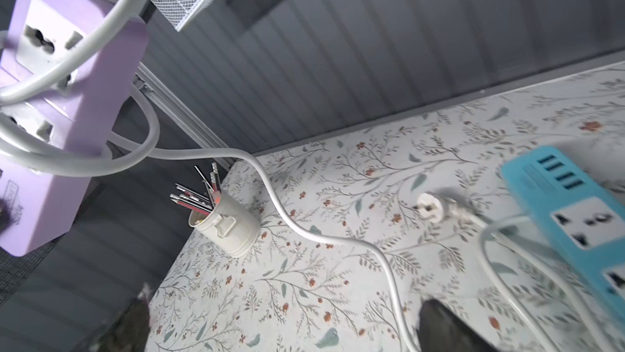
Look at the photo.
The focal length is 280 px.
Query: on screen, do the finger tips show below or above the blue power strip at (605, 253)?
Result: below
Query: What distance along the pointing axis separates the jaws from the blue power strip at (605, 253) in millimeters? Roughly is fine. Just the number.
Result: 93
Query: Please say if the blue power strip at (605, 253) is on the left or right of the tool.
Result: right
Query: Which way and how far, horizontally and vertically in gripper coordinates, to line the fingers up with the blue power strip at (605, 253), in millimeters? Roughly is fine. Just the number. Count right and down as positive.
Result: [235, 63]
